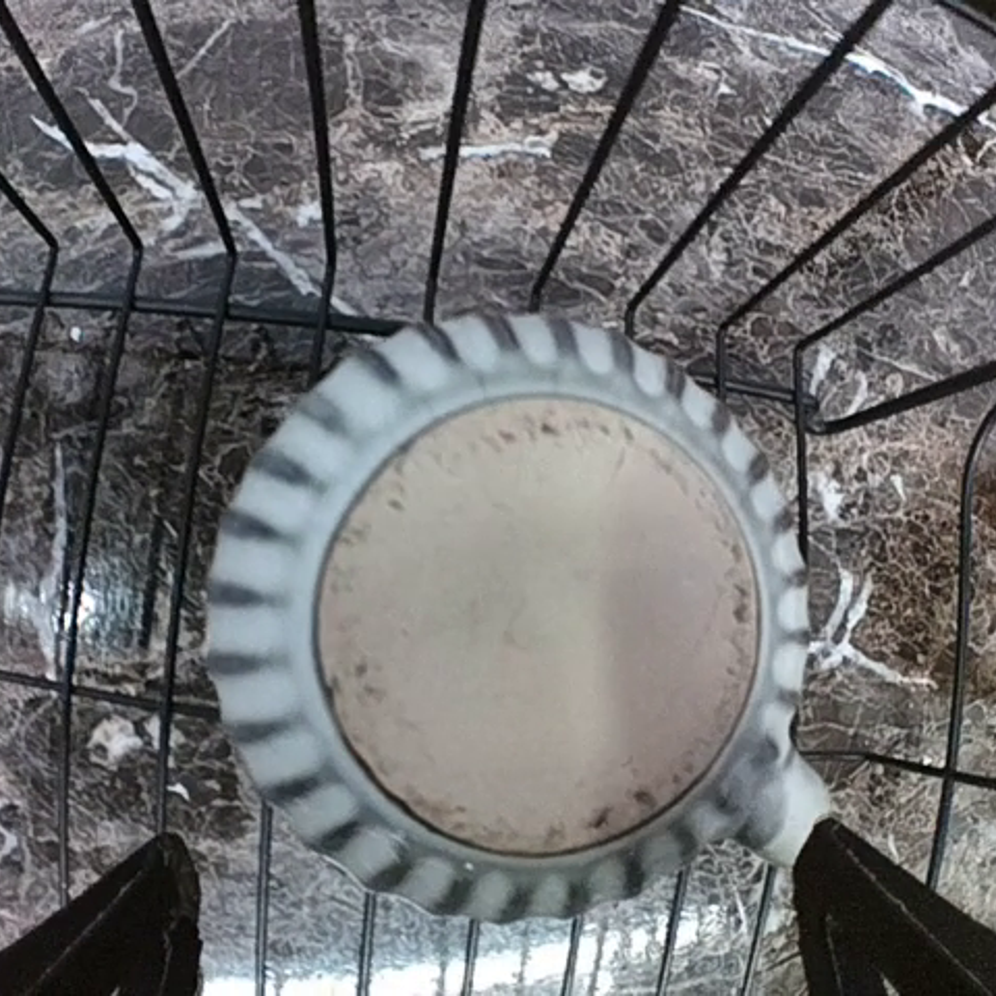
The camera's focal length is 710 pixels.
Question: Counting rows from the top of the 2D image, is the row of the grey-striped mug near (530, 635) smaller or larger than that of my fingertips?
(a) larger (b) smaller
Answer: b

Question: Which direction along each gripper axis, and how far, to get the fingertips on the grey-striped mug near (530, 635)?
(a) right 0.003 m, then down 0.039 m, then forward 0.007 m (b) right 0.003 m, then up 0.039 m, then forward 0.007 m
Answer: b

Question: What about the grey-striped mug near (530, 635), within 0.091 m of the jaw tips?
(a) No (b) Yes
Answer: b

